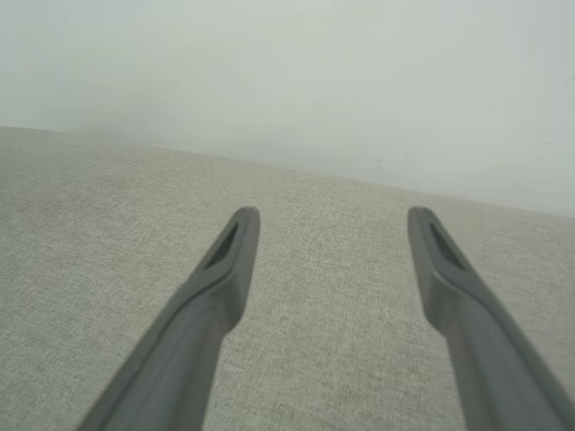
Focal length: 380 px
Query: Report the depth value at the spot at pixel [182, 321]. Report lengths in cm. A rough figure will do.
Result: I'd say 8 centimetres.
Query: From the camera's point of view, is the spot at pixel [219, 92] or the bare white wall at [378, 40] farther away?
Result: The spot at pixel [219, 92] is farther.
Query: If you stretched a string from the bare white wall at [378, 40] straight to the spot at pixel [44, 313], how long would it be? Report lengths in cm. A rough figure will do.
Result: Around 43 centimetres.
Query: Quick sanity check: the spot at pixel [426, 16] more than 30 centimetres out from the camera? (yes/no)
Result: Yes.
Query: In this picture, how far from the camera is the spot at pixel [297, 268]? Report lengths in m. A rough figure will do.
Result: I'd say 0.28 metres.
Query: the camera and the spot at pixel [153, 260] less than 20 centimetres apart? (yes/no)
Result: No.
